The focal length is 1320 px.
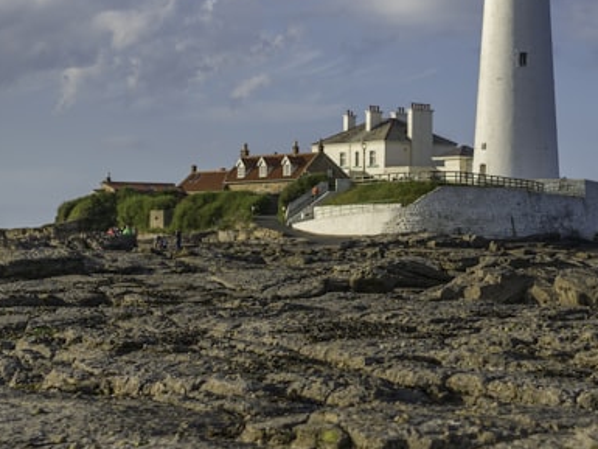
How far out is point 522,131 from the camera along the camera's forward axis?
155ft

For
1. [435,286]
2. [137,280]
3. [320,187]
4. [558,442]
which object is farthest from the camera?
[320,187]

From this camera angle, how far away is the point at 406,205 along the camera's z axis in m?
45.5

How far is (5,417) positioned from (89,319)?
4339mm

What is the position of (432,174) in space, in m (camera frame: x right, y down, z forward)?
(5.25, -1.95, 51.79)

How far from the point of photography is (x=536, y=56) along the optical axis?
4660 cm

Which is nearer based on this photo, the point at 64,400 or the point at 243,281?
the point at 64,400

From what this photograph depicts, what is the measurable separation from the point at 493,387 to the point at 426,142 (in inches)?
2282

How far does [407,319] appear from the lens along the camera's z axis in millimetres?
8512

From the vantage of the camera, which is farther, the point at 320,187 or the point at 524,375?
the point at 320,187

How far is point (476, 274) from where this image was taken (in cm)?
1144

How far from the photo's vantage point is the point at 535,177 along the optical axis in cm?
4776

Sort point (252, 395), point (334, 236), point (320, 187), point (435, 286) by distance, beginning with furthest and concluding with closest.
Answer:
point (320, 187), point (334, 236), point (435, 286), point (252, 395)

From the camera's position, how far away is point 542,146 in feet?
155

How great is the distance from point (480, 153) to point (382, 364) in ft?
139

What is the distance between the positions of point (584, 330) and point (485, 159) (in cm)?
4102

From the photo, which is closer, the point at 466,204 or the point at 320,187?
the point at 466,204

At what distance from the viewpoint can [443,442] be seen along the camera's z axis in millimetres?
4039

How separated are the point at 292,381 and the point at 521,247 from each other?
30362 mm

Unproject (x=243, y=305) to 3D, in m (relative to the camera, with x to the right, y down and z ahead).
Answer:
(-0.44, 0.65, 10.68)

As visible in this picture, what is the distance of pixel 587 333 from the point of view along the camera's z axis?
695 cm

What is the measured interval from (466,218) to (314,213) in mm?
6635

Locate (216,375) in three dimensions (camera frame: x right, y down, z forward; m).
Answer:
(-0.34, 0.63, 5.59)
